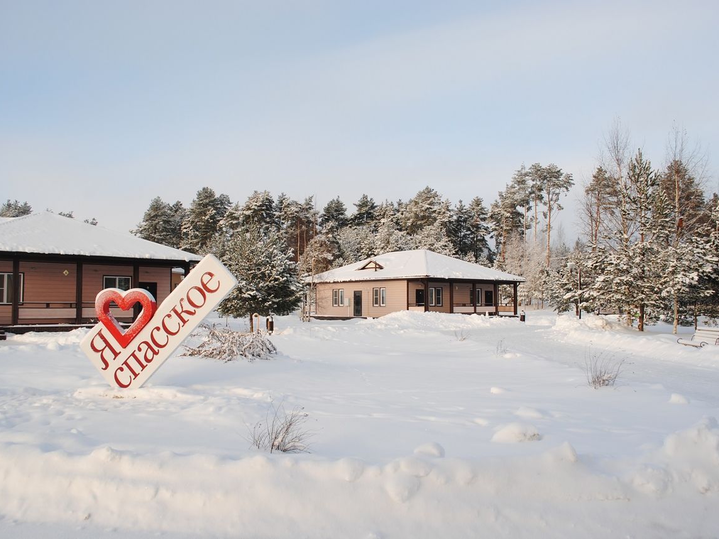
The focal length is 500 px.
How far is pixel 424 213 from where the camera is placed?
6461 centimetres

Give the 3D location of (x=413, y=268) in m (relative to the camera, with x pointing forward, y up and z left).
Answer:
(36.28, 0.07, -3.91)

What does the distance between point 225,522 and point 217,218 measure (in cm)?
6060

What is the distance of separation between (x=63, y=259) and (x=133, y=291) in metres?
16.0

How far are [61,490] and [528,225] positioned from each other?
218 feet

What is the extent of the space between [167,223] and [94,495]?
63.8 meters

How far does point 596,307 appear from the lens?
27327mm

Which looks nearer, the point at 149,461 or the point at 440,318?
the point at 149,461

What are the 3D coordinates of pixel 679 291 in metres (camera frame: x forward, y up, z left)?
(21.95, -0.95, -14.06)

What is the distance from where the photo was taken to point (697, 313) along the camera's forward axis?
2407 cm

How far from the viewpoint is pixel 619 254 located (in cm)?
2442

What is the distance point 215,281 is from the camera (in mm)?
7382

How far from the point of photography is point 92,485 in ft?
13.7

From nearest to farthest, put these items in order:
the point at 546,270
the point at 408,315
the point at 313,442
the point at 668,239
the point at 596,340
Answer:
1. the point at 313,442
2. the point at 596,340
3. the point at 668,239
4. the point at 408,315
5. the point at 546,270

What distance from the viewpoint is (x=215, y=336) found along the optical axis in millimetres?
10793

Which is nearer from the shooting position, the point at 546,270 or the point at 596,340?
the point at 596,340

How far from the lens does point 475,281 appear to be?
38.0m

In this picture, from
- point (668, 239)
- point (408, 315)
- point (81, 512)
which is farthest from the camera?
point (408, 315)

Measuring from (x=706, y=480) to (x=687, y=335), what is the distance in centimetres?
2130

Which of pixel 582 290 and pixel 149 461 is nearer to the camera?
pixel 149 461

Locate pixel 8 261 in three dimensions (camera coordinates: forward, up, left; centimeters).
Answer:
(2110, 36, 1482)

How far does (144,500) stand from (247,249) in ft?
74.2

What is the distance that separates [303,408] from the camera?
264 inches
